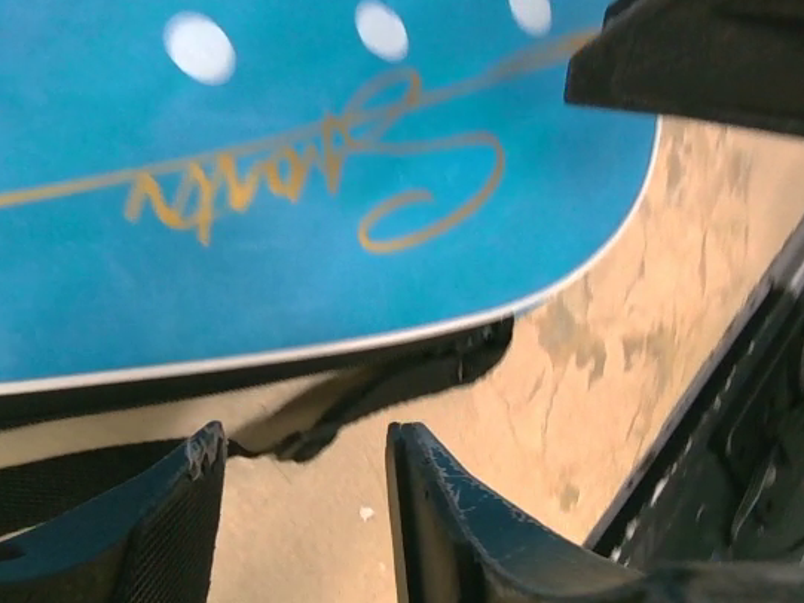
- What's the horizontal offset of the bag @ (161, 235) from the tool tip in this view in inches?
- 1.7 inches to the left
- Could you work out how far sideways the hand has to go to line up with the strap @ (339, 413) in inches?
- 0.1 inches to the right
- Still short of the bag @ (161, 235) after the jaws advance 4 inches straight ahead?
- No
